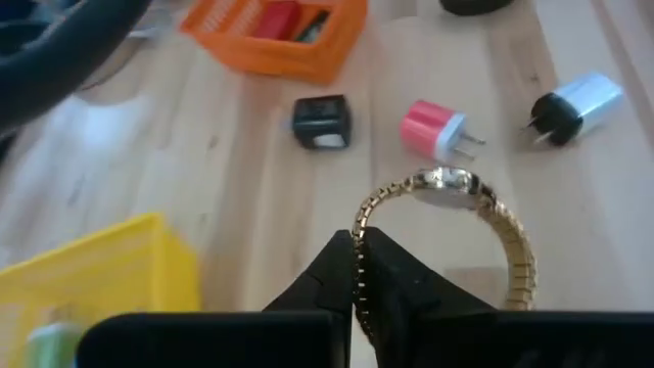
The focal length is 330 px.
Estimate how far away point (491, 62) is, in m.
0.252
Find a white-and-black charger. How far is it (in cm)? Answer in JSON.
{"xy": [577, 102], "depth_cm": 19.0}
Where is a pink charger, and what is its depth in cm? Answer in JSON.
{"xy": [434, 130], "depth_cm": 21.0}
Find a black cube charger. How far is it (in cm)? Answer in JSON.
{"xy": [322, 121], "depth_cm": 23.7}
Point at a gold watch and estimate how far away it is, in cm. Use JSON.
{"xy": [448, 184], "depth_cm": 10.3}
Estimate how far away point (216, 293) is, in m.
0.238
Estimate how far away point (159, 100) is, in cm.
35.5
